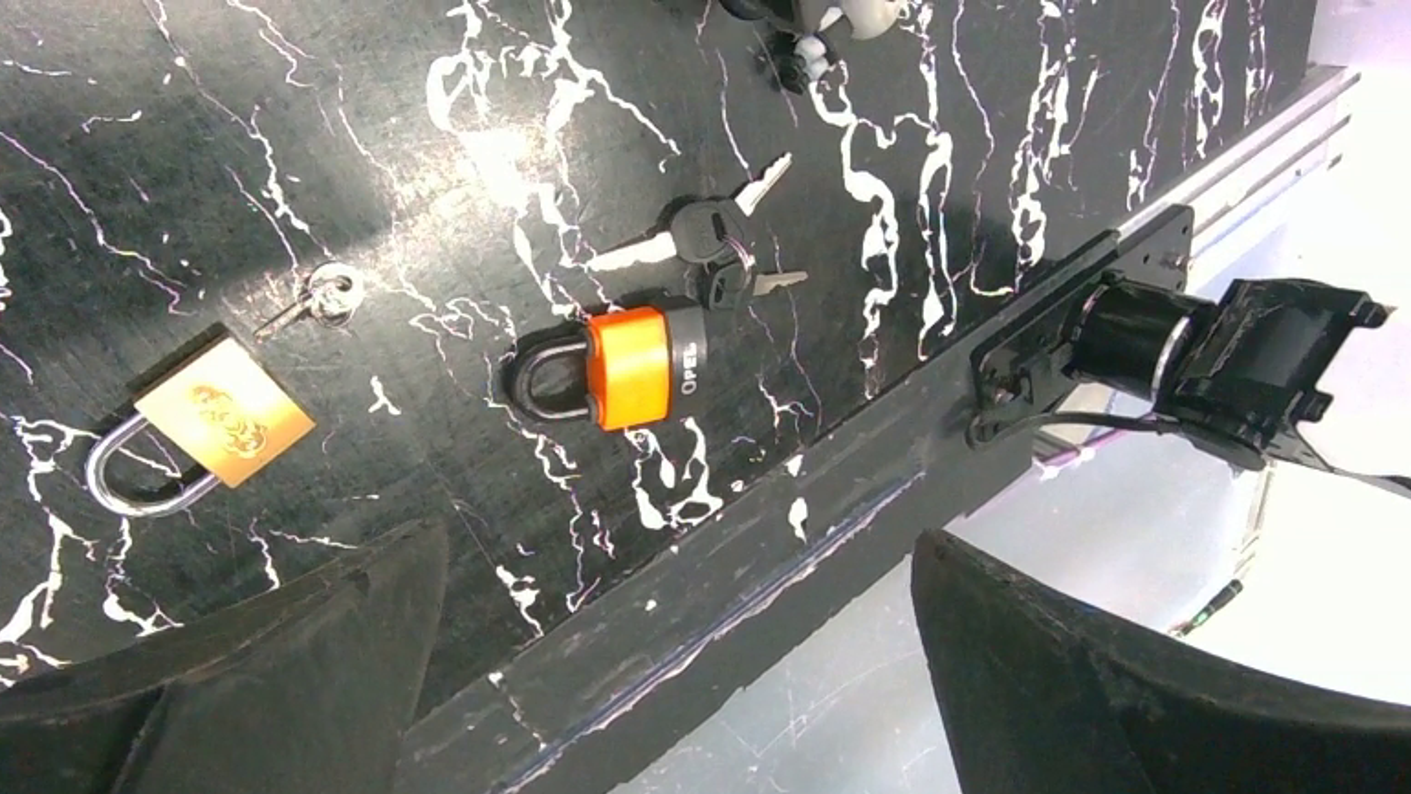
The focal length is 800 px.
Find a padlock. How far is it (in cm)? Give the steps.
Pixel: (218, 408)
Endpoints: (102, 505), (272, 377)
Apparent size = √((272 − 102)² + (505 − 377)²) = 213 px
Physical size ≈ 5.9 cm
Depth = focal length × physical size ÷ apparent size = 800 × 5.9 ÷ 213 = 22.2 cm
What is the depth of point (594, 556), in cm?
34.1
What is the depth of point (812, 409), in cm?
38.0
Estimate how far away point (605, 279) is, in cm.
29.0
